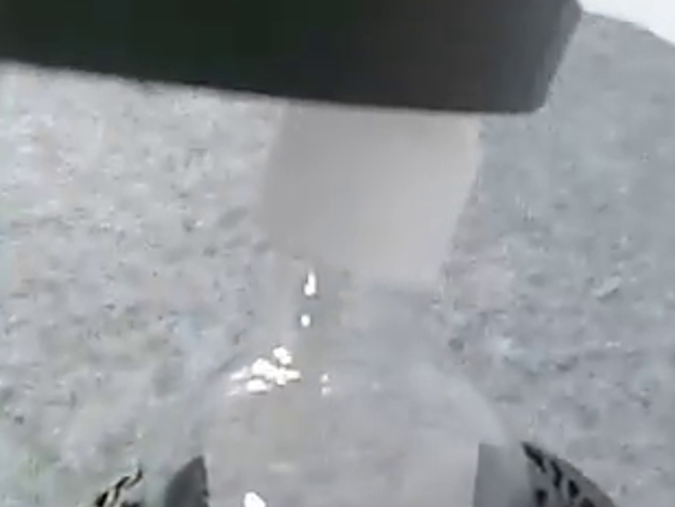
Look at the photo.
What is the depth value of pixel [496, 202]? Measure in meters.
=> 0.374 m.
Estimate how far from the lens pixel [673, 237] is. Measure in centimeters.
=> 35.7 cm or so.
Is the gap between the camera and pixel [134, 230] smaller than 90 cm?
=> yes
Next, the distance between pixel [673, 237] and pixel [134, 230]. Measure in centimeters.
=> About 19.7 cm, straight-line.
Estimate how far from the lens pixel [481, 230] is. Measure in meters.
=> Its depth is about 0.361 m.
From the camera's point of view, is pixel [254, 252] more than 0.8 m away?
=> no
